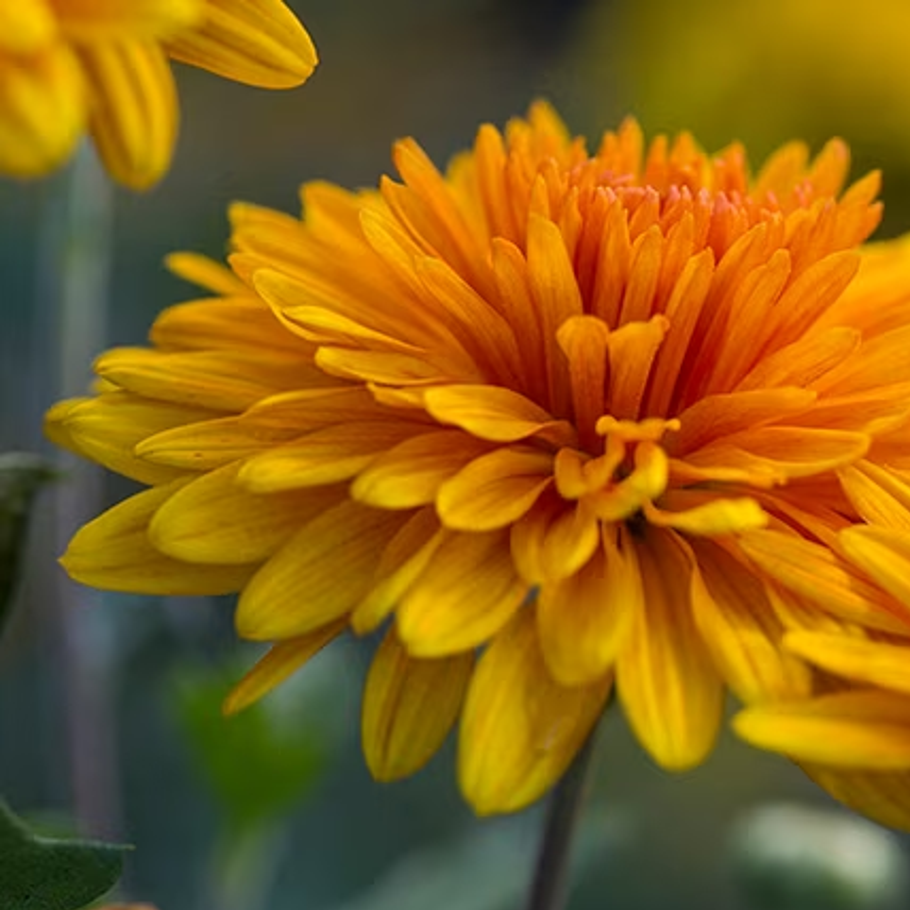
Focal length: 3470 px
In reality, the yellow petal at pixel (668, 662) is five millimetres wide.
